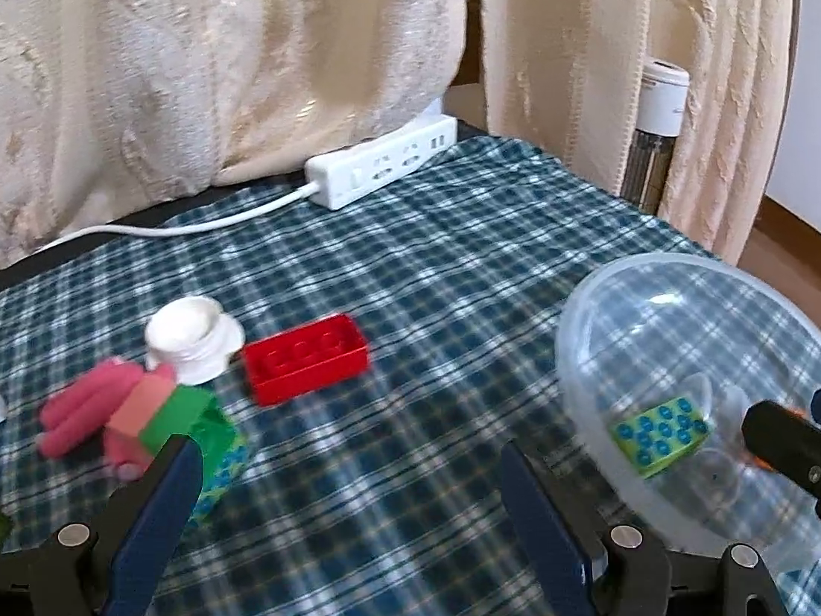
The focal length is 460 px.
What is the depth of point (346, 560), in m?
0.176
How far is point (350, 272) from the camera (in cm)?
32.8
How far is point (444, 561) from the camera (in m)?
0.171
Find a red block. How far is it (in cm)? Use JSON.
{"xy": [306, 358], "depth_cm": 24.0}
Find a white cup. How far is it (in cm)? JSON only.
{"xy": [190, 334], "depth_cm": 26.4}
